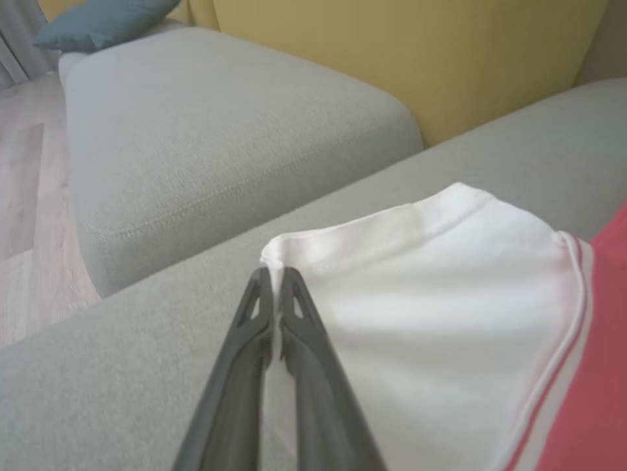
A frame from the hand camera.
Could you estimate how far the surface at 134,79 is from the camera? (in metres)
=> 0.698 m
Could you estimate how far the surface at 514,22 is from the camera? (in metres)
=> 0.461 m
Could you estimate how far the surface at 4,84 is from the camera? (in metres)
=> 2.321 m
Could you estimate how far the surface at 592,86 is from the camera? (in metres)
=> 0.510 m
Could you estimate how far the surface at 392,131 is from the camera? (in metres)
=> 0.523 m
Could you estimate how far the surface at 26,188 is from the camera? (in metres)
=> 1.106 m
